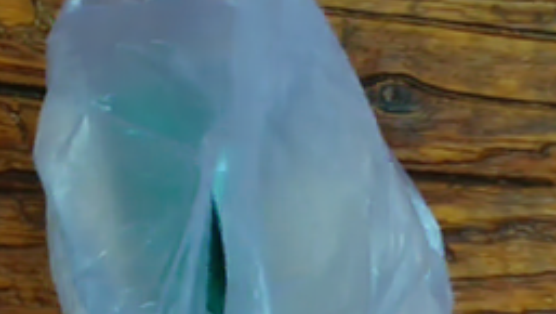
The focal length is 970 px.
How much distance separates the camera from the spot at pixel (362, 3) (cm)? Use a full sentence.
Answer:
The spot at pixel (362, 3) is at a depth of 59.5 cm.
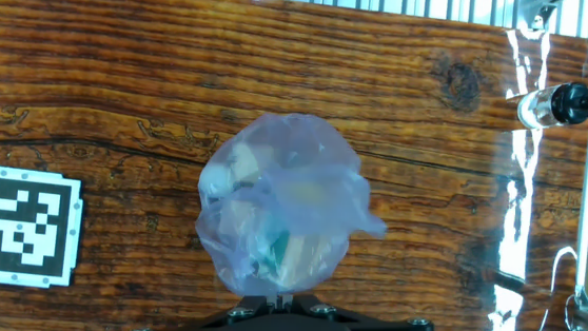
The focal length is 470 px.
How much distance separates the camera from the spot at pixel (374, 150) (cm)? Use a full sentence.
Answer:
The spot at pixel (374, 150) is at a depth of 81.3 cm.
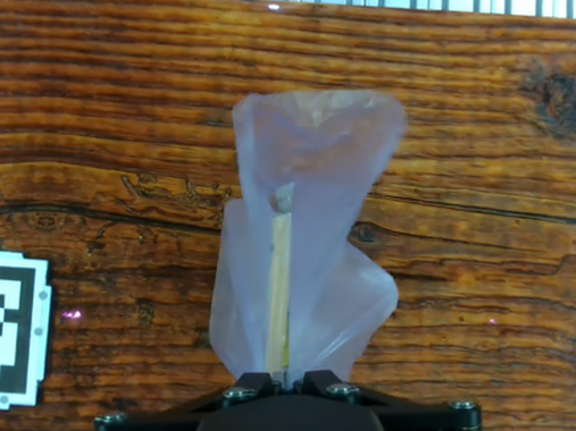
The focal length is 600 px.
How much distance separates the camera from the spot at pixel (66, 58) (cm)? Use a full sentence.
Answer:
The spot at pixel (66, 58) is at a depth of 72.3 cm.
